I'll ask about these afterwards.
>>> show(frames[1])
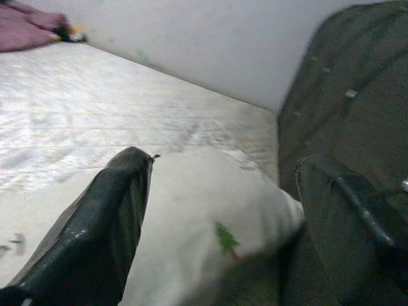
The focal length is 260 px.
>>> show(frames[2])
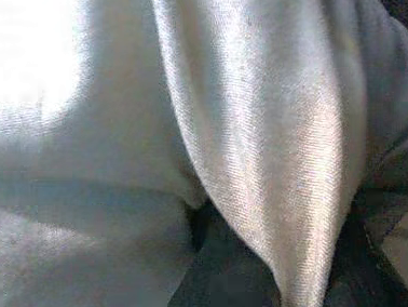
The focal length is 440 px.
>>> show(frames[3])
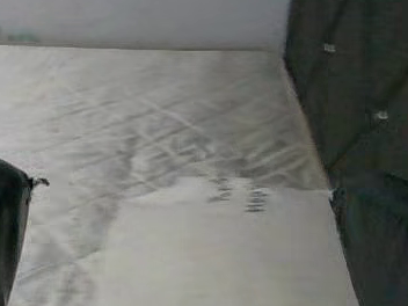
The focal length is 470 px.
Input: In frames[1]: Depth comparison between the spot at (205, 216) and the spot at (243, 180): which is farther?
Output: spot at (243, 180)
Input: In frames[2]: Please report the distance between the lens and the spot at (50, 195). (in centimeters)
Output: 7.6
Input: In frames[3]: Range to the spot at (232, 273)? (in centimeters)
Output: 39.9
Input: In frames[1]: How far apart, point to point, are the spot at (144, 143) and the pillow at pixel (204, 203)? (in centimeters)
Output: 44.8
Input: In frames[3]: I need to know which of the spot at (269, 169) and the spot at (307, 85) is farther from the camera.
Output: spot at (307, 85)
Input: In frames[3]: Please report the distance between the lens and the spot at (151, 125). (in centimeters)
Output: 91.2
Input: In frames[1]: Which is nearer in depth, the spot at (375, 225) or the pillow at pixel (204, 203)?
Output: spot at (375, 225)
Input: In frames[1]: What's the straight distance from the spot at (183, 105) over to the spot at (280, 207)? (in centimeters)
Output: 73.3
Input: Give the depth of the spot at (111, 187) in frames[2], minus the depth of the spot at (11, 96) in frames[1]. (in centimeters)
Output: -74.3
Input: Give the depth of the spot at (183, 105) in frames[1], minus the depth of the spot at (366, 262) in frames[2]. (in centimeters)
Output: 106.5
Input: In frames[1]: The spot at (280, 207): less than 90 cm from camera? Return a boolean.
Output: True
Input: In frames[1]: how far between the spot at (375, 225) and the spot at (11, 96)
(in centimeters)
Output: 101.4
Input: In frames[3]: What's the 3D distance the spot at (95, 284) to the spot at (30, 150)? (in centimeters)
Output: 34.6
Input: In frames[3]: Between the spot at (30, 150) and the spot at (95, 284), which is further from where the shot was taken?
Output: spot at (30, 150)
